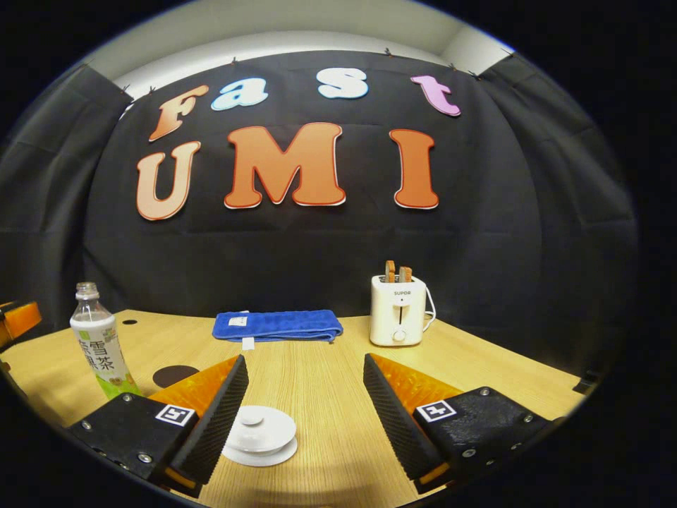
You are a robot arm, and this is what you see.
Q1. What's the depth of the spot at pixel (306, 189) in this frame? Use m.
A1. 0.686 meters.

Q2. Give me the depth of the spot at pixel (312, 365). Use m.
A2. 0.393 meters.

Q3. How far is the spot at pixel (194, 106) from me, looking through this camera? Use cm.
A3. 61.4 centimeters.

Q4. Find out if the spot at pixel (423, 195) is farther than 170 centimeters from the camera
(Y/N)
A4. N.

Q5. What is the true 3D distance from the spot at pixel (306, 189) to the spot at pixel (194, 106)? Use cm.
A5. 69.3 centimeters.

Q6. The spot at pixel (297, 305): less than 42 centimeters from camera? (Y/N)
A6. N.

